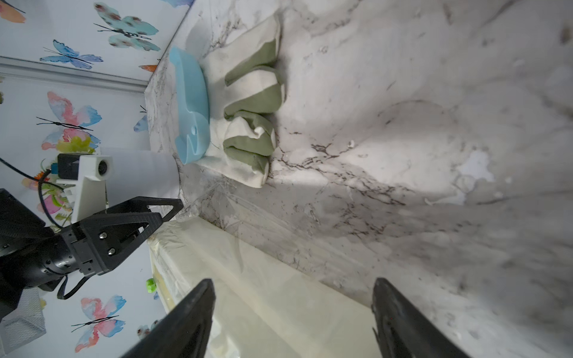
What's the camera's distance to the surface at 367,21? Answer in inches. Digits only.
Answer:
4.4
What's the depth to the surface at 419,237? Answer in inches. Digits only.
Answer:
4.1
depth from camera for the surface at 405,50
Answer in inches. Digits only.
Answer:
3.9
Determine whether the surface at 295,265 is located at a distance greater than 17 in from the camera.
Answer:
No
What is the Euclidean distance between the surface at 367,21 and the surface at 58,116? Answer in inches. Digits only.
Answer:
31.5
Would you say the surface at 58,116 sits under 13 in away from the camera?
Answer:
No
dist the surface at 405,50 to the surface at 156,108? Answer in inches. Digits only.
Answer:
22.9
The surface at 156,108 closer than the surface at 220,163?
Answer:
No
